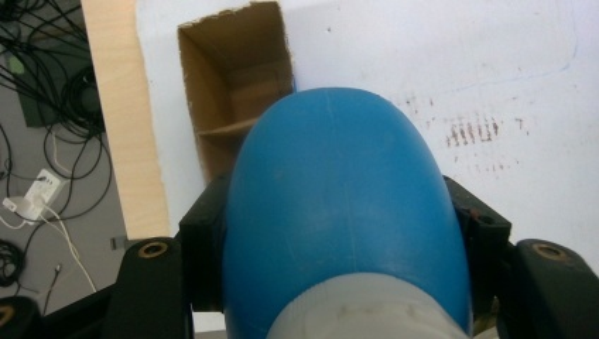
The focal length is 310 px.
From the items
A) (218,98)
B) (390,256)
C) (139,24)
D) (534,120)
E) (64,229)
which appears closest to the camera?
(390,256)

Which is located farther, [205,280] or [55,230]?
[55,230]

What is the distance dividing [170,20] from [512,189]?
548 millimetres

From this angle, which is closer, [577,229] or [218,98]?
[218,98]

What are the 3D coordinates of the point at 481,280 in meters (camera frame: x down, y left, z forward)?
(0.028, -0.046, 0.078)

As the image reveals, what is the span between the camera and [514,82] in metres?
0.418

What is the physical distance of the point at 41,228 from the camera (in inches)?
47.14

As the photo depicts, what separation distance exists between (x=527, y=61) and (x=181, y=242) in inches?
20.04

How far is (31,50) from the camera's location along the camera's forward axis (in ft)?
3.598

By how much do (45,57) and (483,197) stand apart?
142.0 cm

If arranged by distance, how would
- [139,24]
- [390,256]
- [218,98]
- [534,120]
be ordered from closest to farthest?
1. [390,256]
2. [218,98]
3. [534,120]
4. [139,24]

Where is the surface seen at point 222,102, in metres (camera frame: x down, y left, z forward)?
(-0.086, 0.099, 0.391)

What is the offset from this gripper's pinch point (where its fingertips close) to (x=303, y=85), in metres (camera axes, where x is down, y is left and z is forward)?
(-0.127, 0.005, 0.321)

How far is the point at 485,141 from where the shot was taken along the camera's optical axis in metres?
0.425

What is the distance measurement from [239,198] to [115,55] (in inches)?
20.02

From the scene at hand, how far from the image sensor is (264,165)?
0.078 metres

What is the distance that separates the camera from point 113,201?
1.169 meters

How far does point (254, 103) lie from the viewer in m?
0.436

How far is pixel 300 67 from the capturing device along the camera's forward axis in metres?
0.434

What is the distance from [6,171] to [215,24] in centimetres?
140.1

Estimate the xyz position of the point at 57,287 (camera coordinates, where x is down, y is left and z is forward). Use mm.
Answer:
(469, 967, 1212)

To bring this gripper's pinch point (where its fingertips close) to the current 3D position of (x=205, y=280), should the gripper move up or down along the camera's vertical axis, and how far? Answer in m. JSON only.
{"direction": "down", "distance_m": 0.020}

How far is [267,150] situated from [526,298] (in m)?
0.065

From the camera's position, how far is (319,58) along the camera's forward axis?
17.00 inches

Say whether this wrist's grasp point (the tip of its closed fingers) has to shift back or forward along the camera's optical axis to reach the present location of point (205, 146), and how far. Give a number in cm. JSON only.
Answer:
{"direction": "forward", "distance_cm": 18.1}

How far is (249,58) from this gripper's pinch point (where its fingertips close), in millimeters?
335

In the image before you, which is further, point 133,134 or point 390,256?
point 133,134
